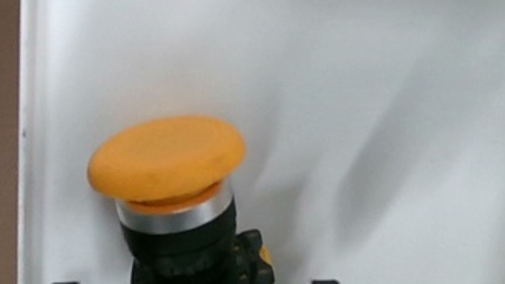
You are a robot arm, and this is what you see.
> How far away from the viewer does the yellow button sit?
13.8 centimetres
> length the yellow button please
3.8 centimetres
